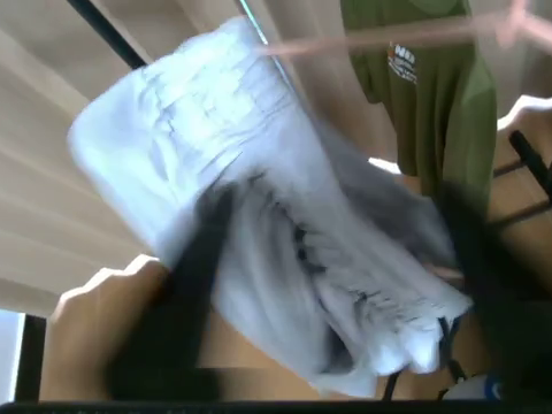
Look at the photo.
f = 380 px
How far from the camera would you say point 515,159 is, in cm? 109.9 cm
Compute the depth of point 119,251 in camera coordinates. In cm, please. 138.2 cm
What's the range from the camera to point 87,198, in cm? 106.9 cm
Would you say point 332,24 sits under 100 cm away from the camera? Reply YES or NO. YES
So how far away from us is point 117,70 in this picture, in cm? 74.3 cm
